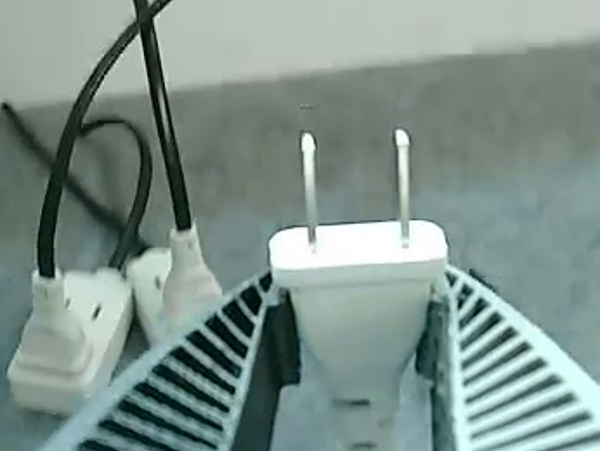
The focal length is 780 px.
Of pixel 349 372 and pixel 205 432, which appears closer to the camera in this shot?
pixel 205 432

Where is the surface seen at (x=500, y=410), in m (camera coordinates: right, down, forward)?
(0.024, 0.022, 0.094)

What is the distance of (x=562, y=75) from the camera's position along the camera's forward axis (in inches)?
17.32

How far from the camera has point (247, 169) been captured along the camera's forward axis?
0.383m

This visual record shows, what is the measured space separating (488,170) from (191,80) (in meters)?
0.168

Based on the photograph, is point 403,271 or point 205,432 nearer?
point 205,432

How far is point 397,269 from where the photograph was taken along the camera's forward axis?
0.392 feet

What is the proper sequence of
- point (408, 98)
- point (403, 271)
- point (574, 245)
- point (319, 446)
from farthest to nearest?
point (408, 98), point (574, 245), point (319, 446), point (403, 271)

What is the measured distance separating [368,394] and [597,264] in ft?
0.796

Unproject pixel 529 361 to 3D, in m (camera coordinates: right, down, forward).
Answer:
(0.030, 0.018, 0.101)

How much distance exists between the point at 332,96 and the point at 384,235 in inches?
12.03

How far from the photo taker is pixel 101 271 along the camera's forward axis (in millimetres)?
324

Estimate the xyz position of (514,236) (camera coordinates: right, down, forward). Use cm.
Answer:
(9.8, 0.5, 35.4)

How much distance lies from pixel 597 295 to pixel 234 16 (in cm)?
22.8

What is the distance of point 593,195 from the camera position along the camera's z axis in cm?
37.4

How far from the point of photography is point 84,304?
12.06 inches

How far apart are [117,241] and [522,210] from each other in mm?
187

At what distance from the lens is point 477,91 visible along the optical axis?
42.7 centimetres

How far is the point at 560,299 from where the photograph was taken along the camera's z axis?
332 mm

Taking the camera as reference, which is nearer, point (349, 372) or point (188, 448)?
point (188, 448)

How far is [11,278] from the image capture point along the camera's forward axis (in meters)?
0.341

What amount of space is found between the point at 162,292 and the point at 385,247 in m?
0.197

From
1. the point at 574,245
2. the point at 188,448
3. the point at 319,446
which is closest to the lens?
the point at 188,448
